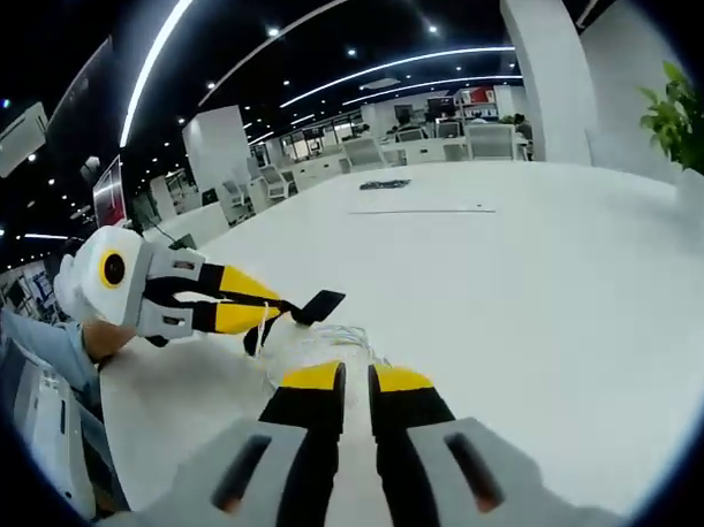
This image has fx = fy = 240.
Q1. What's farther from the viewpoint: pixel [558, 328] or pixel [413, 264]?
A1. Pixel [413, 264].

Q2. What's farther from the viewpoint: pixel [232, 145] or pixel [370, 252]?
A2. Pixel [232, 145].

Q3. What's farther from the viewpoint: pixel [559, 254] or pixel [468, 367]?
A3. Pixel [559, 254].

